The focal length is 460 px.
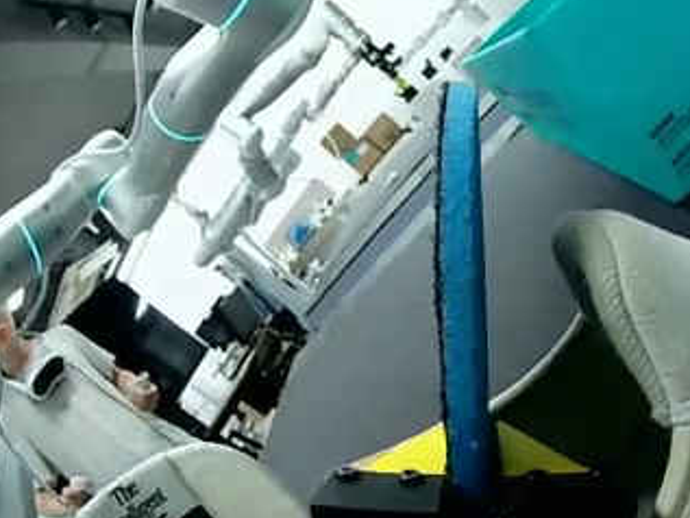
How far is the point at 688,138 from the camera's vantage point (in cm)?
19.8

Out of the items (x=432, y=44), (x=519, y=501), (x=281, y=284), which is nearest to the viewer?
(x=519, y=501)

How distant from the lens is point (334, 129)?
14.379ft

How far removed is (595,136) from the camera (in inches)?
10.36

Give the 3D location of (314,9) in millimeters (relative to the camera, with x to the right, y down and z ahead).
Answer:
(-156, -858, 1441)

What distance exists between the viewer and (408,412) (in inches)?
14.39

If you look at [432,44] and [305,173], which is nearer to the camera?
[432,44]

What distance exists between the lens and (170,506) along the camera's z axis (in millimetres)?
118

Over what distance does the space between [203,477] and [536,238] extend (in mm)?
331

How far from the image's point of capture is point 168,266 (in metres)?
5.57

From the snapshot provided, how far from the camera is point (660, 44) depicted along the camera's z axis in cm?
18.2

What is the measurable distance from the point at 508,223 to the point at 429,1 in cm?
443.5

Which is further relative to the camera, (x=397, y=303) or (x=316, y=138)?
(x=316, y=138)

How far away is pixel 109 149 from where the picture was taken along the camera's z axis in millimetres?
609

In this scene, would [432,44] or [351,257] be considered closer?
[351,257]

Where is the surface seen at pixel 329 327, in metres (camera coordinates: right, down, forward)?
(-0.032, 0.133, 0.897)

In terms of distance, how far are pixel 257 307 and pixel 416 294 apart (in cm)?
204.7

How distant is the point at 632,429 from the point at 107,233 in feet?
20.31

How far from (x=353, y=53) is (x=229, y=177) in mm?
3606

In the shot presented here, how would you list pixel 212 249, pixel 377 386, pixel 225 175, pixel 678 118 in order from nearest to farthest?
pixel 678 118, pixel 377 386, pixel 212 249, pixel 225 175

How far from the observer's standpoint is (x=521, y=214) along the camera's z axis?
1.411 ft

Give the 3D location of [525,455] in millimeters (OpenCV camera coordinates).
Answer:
(37, 43, 86)

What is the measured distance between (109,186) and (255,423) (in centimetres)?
492.3
